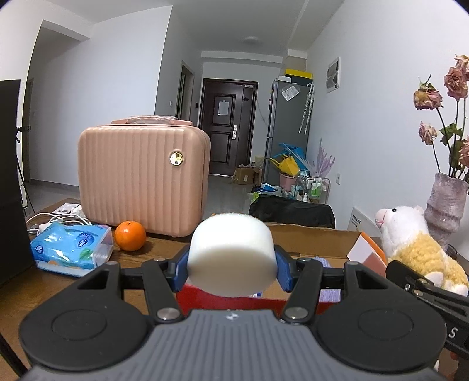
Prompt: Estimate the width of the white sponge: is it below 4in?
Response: Yep.

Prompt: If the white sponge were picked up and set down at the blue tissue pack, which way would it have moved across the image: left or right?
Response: left

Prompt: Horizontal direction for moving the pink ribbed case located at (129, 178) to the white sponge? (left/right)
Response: right

